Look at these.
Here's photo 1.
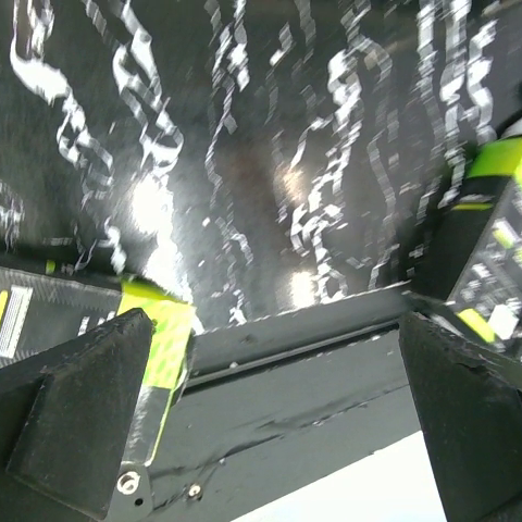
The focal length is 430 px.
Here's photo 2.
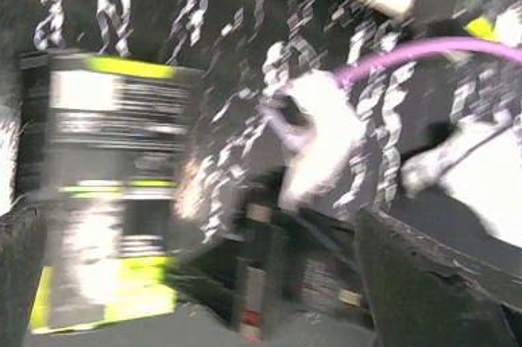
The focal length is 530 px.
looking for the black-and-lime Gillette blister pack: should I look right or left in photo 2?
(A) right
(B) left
(B)
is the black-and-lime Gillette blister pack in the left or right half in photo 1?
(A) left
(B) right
(B)
